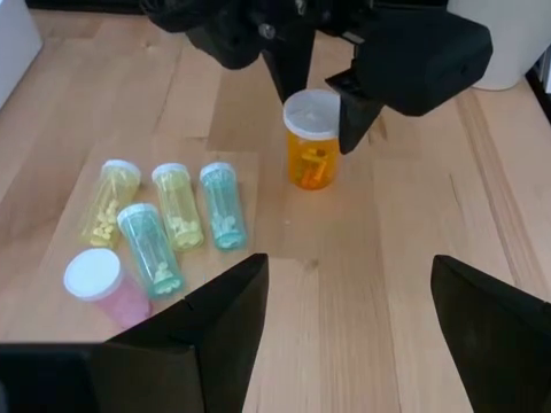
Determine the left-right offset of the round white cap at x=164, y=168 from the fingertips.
12.1 centimetres to the left.
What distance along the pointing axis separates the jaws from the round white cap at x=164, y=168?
Approx. 16.7 centimetres.
